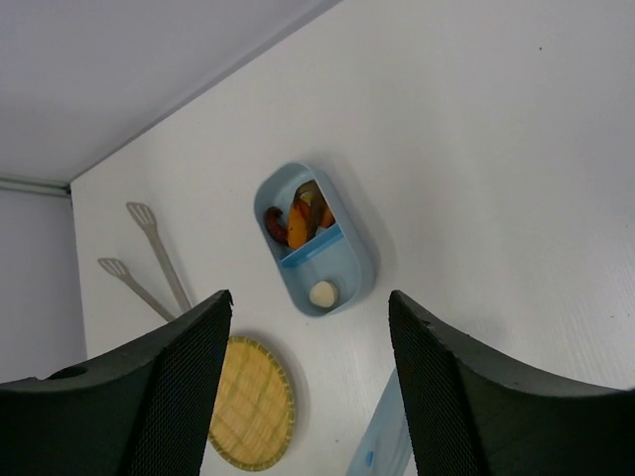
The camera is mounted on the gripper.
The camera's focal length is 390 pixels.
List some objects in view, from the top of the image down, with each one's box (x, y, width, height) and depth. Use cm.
- blue divided container: [254, 163, 120, 154]; 47.7 cm
- orange toy vegetable: [288, 200, 21, 50]; 48.1 cm
- gray slotted spatula: [126, 202, 65, 110]; 69.3 cm
- brown toy sausage: [264, 206, 24, 40]; 49.3 cm
- gray slotted spatula: [97, 258, 79, 64]; 73.5 cm
- white round object: [310, 281, 28, 27]; 46.3 cm
- yellow round trivet: [208, 336, 87, 135]; 52.8 cm

